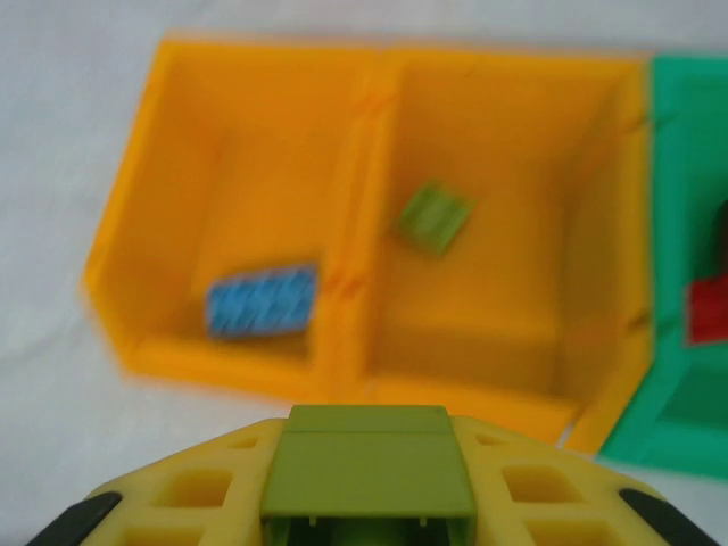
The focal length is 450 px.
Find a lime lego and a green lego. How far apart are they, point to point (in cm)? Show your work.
Lime lego: pixel (364, 466), depth ≈ 6.3 cm
Green lego: pixel (433, 216), depth ≈ 24.8 cm
Difference across the image ≈ 7.2 cm
Depth difference = 24.8 - 6.3 = 18.5 cm
Straight-line distance = √(difference across the image² + depth difference²) = √(7.2² + 18.5²) = 19.9 cm
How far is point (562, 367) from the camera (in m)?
0.229
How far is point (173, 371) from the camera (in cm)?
23.0
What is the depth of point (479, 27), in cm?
30.4
